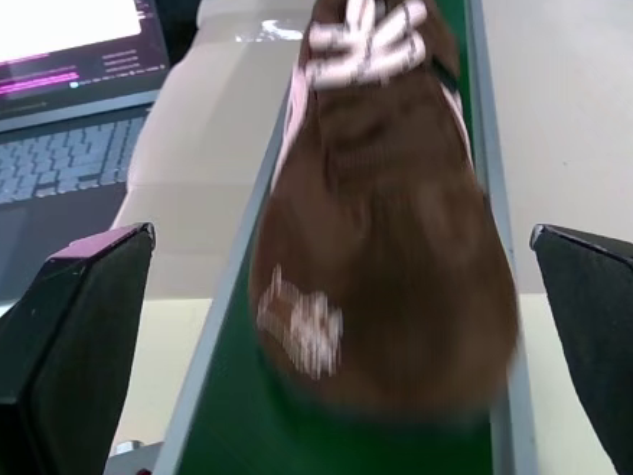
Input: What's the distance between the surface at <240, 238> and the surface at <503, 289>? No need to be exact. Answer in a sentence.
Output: The distance of the surface at <240, 238> from the surface at <503, 289> is about 9 cm.
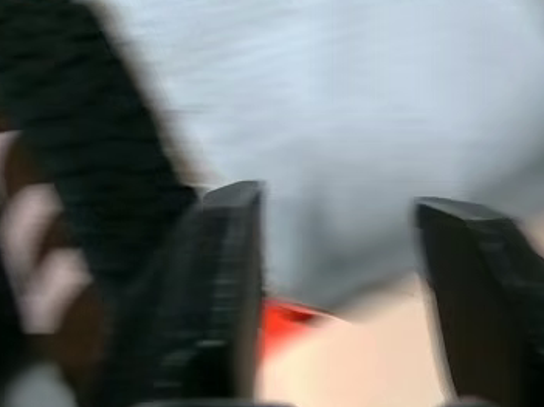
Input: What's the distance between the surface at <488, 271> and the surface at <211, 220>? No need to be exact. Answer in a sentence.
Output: The distance of the surface at <488, 271> from the surface at <211, 220> is about 4 cm.
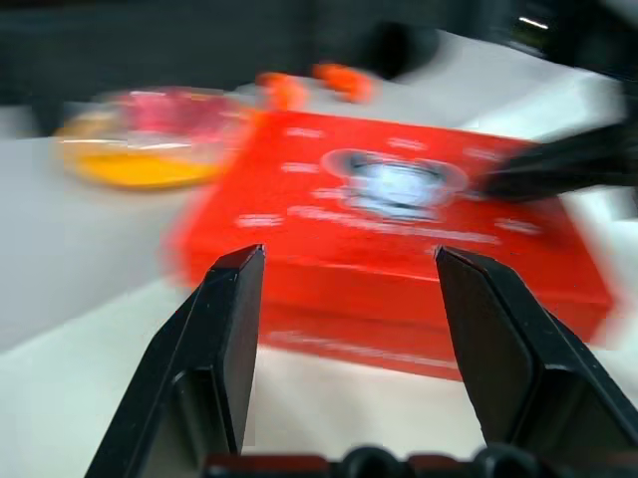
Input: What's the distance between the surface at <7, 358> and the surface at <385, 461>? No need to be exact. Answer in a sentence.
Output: The distance of the surface at <7, 358> from the surface at <385, 461> is about 23 cm.
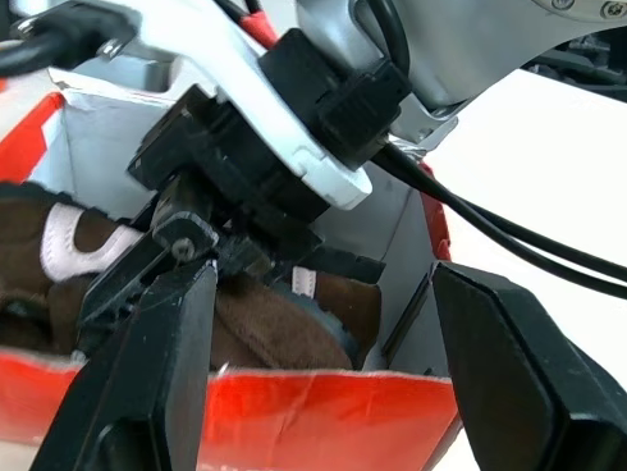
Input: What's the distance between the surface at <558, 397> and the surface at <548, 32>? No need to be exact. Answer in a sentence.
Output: The distance of the surface at <558, 397> from the surface at <548, 32> is about 12 cm.
